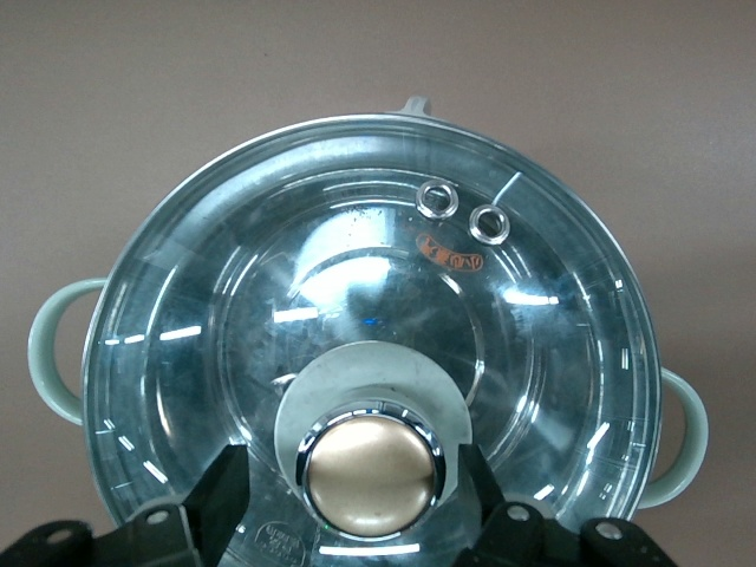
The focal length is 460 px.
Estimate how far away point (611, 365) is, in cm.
20.2
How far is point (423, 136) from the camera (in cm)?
18.9
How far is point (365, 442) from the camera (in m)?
0.13
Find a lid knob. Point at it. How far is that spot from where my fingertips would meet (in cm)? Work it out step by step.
Where the fingertips would meet: at (352, 461), depth ≈ 16.4 cm
Lid knob: at (367, 467), depth ≈ 13.4 cm
Ahead = object depth − fingertip depth = 13.4 − 16.4 = -3.0 cm
Right of the fingertips ≈ 0.6 cm
Down from the fingertips ≈ -1.0 cm
Total distance = √(ahead² + right² + down²) = √((-3.0)² + 0.6² + (-1.0)²) = 3.2 cm
